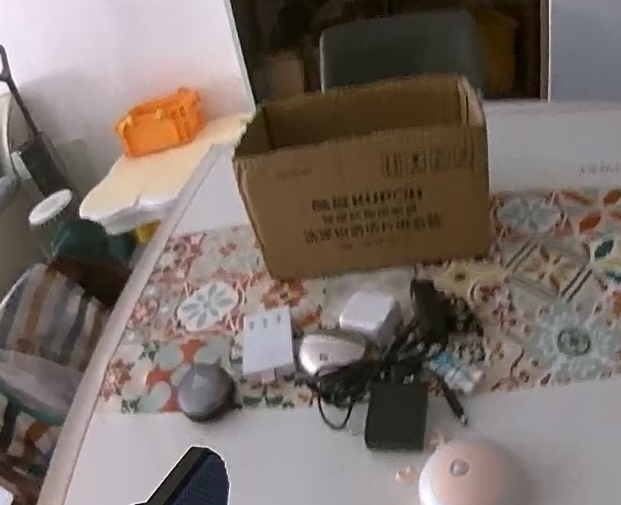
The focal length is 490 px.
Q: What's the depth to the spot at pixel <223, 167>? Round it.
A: It's roughly 82 cm from the lens.
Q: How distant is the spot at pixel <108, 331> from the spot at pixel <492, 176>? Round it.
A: Around 51 cm.
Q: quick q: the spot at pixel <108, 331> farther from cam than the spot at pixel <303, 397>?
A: Yes.
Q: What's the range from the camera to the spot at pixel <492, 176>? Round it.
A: Approximately 60 cm.
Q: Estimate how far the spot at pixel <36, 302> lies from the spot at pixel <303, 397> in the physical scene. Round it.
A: Looks like 40 cm.
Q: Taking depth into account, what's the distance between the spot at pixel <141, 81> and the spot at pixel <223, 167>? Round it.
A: Around 121 cm.
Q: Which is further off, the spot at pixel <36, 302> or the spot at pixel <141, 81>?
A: That's the spot at pixel <141, 81>.
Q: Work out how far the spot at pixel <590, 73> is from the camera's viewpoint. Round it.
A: About 109 cm from the camera.
